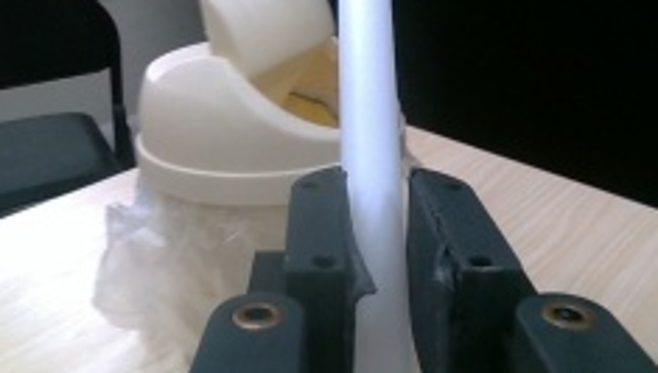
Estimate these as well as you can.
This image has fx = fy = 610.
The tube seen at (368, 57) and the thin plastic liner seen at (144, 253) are 199mm apart.
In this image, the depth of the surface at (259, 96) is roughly 252mm.
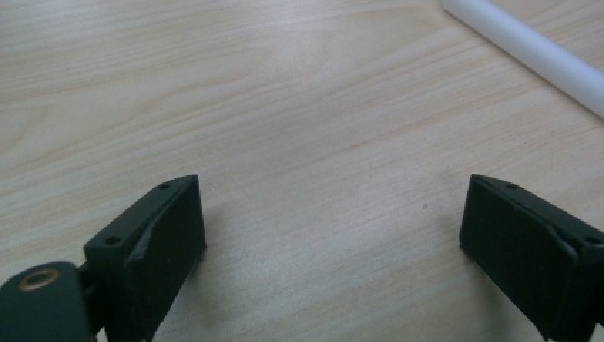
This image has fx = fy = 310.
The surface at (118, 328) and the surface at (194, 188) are 36mm apart.
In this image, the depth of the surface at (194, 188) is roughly 84mm.
